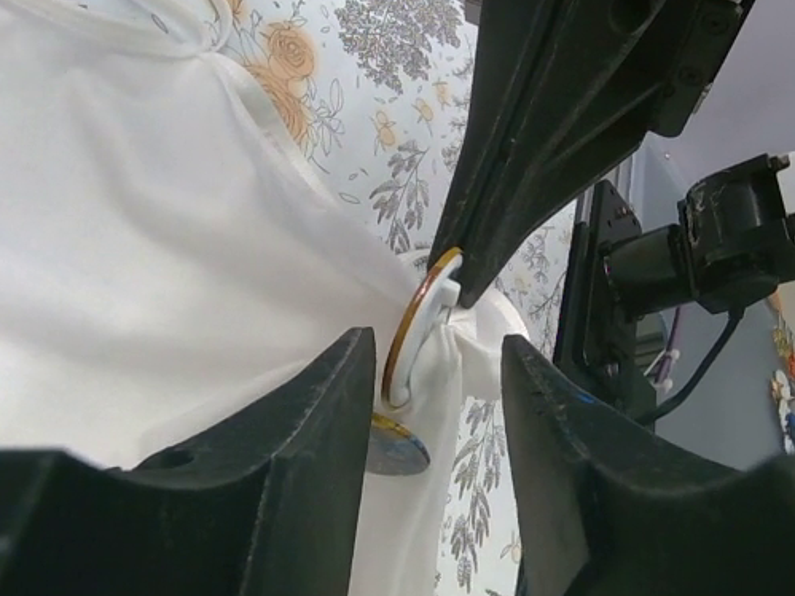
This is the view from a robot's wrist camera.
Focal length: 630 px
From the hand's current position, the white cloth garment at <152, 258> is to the left.
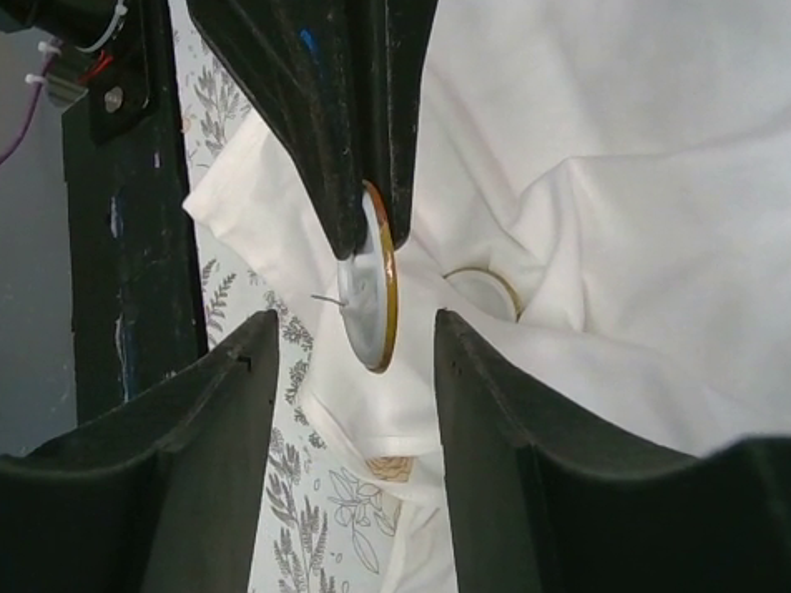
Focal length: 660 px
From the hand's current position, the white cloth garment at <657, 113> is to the right.
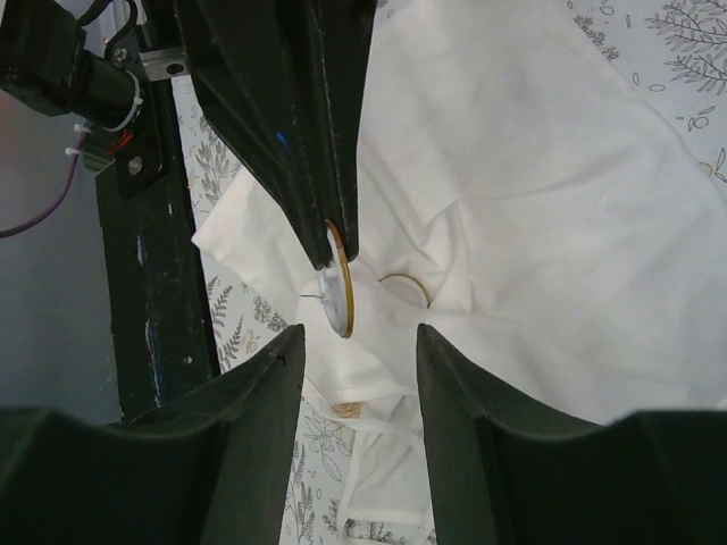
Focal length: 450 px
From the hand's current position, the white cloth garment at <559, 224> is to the right.
